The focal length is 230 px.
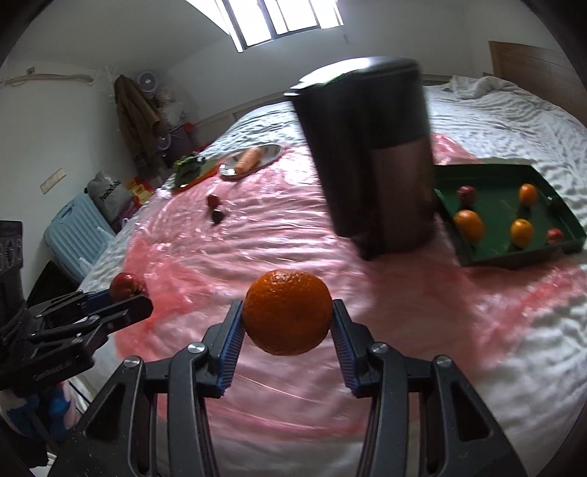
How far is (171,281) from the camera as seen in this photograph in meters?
0.329

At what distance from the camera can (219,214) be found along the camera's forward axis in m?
0.438

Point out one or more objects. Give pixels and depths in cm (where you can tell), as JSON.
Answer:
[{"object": "orange", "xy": [288, 312], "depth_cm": 9.5}, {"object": "green tray", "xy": [514, 257]}, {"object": "tall dark metal canister", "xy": [371, 158], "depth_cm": 19.5}]

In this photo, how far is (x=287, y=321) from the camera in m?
0.095

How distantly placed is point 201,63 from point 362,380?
8.294 feet

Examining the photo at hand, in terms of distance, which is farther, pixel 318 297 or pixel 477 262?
pixel 477 262

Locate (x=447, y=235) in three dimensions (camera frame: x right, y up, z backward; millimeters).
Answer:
(222, 15, -256)

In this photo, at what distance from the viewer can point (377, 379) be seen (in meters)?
0.064

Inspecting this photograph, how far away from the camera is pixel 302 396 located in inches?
6.11

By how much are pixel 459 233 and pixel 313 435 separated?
0.878ft

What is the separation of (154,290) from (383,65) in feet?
1.393

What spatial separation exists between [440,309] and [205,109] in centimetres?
251.9

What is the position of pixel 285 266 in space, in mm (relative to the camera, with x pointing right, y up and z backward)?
(-2, -26, -287)

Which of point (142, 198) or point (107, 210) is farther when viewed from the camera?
point (142, 198)

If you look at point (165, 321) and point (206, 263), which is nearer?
point (165, 321)

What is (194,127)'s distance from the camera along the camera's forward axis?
2.100 m

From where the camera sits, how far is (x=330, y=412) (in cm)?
14.0

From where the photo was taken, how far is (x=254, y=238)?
0.351m
